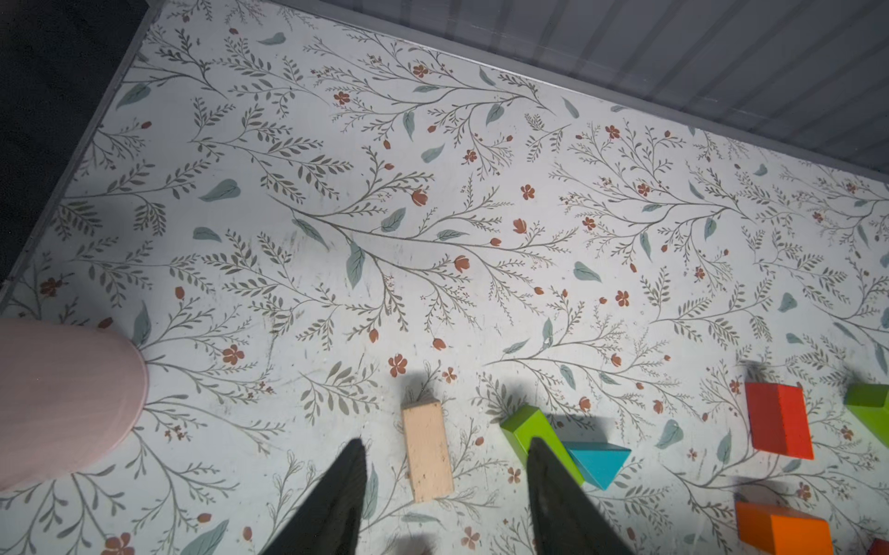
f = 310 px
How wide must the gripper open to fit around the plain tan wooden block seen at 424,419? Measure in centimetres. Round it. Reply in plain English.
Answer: That'd be about 3 cm.
